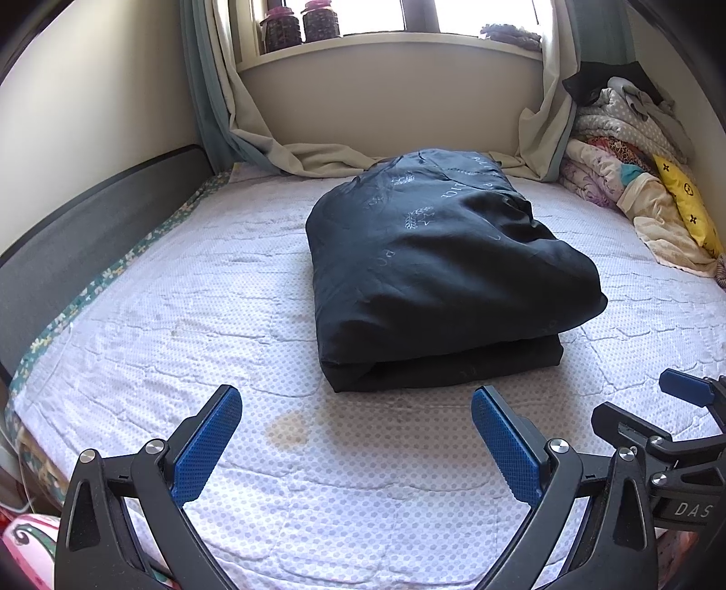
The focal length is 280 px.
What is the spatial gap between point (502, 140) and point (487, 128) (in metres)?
0.080

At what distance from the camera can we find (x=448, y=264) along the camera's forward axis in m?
0.188

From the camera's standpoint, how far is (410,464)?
0.177m

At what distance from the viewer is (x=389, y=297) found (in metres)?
0.190

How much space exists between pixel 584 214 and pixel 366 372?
70.2 centimetres

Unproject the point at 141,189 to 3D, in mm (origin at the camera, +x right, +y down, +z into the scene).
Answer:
(-689, -385, 646)

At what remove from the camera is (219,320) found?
33.0cm

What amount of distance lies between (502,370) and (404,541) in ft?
0.529

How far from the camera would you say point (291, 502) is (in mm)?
158

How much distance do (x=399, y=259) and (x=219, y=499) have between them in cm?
22.8

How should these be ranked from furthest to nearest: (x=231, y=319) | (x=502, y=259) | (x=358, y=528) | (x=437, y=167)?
1. (x=231, y=319)
2. (x=437, y=167)
3. (x=502, y=259)
4. (x=358, y=528)

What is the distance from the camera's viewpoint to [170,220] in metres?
0.752

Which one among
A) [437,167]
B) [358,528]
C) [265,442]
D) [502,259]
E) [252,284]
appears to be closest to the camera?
[358,528]

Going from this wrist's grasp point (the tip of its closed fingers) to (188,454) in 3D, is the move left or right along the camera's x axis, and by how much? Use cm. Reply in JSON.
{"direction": "left", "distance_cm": 4.9}

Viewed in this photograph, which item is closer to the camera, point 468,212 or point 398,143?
point 468,212

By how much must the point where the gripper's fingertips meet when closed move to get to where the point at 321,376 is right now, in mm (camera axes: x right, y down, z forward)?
(-30, 28, 120)

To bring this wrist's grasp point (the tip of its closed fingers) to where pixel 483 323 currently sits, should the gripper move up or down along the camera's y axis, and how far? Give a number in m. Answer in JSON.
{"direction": "up", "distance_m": 0.024}

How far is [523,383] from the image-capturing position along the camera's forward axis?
0.214 meters

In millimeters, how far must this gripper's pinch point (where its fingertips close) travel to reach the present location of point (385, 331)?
66

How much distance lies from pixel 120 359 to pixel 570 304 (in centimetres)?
50.7

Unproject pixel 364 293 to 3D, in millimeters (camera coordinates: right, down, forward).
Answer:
(7, -10, 199)

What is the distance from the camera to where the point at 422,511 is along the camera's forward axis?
0.482 ft

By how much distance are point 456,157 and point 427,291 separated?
230 millimetres

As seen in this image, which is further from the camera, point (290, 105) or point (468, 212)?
point (290, 105)

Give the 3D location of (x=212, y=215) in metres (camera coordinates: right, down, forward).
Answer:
(-0.414, -0.269, 0.706)

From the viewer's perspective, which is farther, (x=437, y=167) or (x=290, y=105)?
(x=290, y=105)

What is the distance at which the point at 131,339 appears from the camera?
0.317 meters
